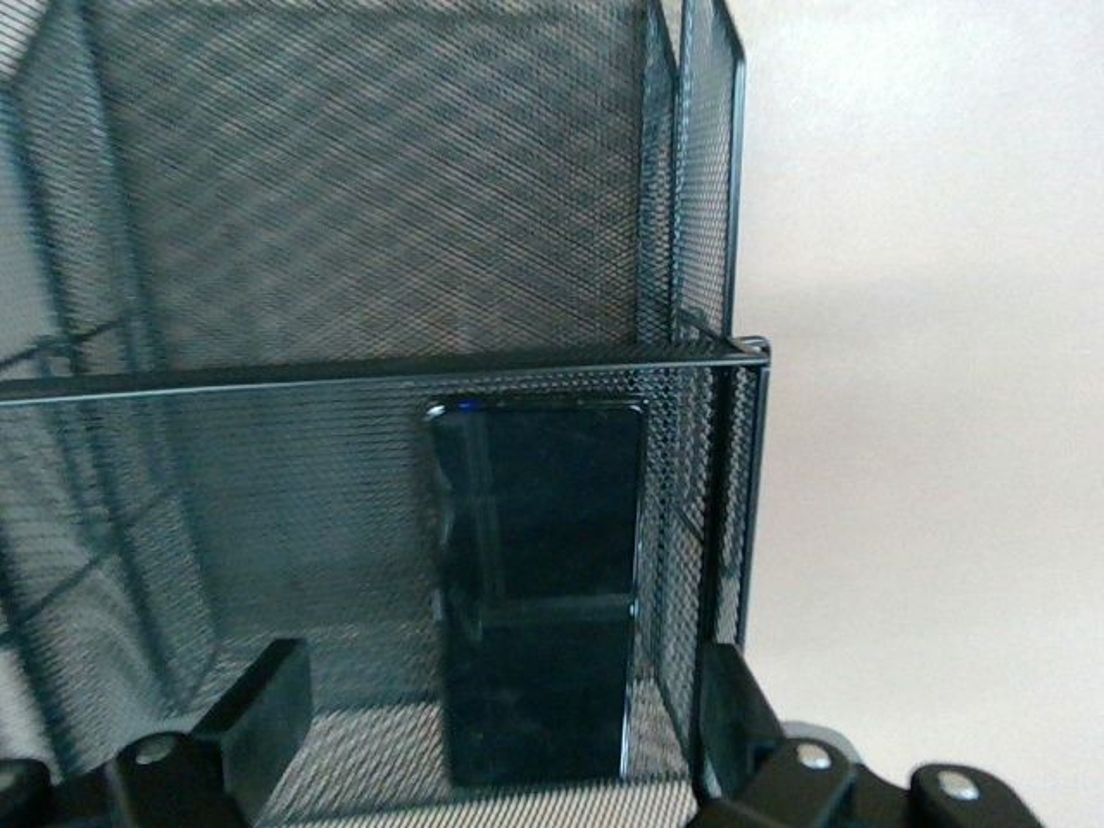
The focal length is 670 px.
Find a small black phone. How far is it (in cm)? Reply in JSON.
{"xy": [539, 478], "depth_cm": 21.9}
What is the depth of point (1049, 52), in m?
0.331
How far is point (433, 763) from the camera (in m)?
0.282
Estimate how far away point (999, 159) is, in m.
0.346
